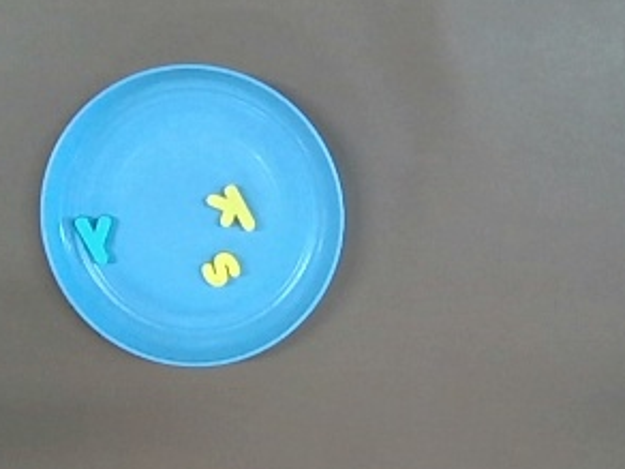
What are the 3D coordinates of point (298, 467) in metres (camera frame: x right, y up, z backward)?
(-0.010, -0.170, -0.593)

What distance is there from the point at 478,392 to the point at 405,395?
2.07 inches

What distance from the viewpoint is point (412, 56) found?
1.846 feet

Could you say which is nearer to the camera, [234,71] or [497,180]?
[234,71]

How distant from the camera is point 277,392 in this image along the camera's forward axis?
585 mm

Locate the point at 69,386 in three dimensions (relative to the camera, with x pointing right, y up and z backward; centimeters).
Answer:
(-17.2, -10.8, -57.6)

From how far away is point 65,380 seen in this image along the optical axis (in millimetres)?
576

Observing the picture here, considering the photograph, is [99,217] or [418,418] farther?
[418,418]

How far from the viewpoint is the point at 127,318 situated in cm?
56.3

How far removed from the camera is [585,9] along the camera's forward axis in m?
0.565

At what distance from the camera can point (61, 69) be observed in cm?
55.1

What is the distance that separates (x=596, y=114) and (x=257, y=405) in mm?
307

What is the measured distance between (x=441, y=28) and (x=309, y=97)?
0.098 m

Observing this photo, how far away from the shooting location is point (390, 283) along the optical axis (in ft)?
1.902

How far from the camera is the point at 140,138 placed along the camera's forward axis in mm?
551

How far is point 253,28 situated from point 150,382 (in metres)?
0.251

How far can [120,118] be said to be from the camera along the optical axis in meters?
0.546

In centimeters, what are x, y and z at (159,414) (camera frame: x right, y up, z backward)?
(-10.9, -12.9, -58.2)

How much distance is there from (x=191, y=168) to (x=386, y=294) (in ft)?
0.523

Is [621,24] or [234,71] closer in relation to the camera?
[234,71]

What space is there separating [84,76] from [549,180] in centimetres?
32.0
